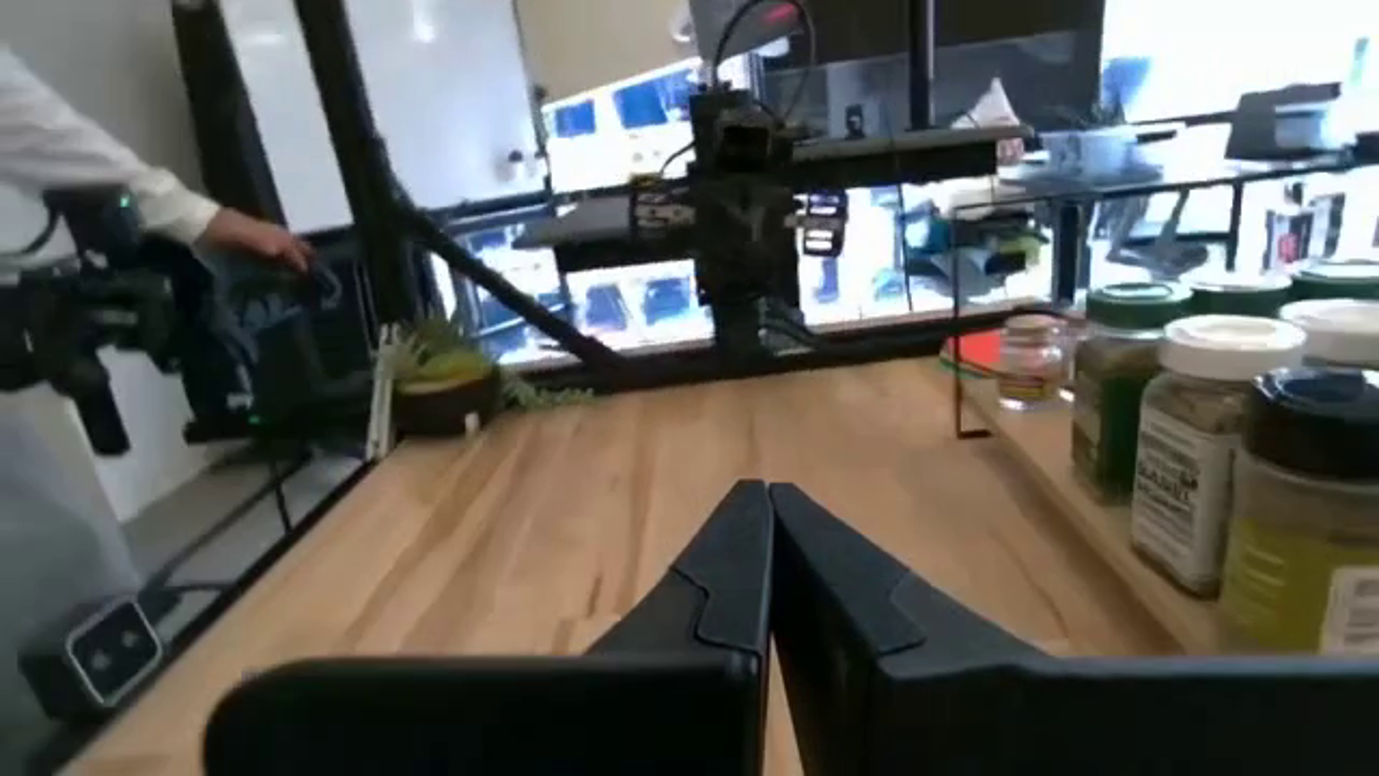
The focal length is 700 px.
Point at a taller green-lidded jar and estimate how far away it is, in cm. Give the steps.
Position in the image: (1132, 309)
Opposite edges: (1083, 481), (1144, 283)
Apparent size = sqrt((1144 - 1083)**2 + (481 - 283)**2) = 207 px
Actual size ~ 10.6 cm
Depth = focal length * actual size / apparent size = 700 * 10.6 / 207 = 35.8 cm
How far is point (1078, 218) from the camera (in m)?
2.667
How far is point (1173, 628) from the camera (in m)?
0.285
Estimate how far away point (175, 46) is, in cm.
232.2
